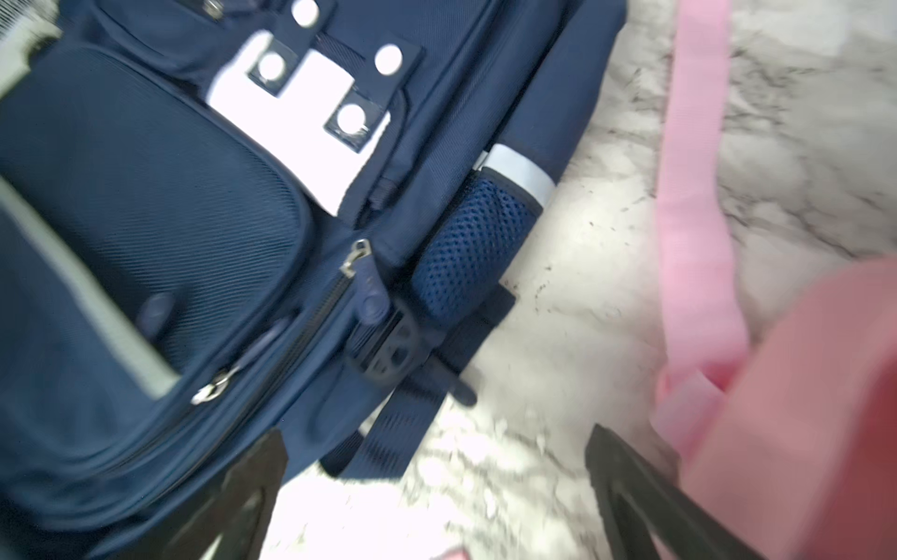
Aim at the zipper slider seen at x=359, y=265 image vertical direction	up
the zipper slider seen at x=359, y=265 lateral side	left
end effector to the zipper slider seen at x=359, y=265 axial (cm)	6
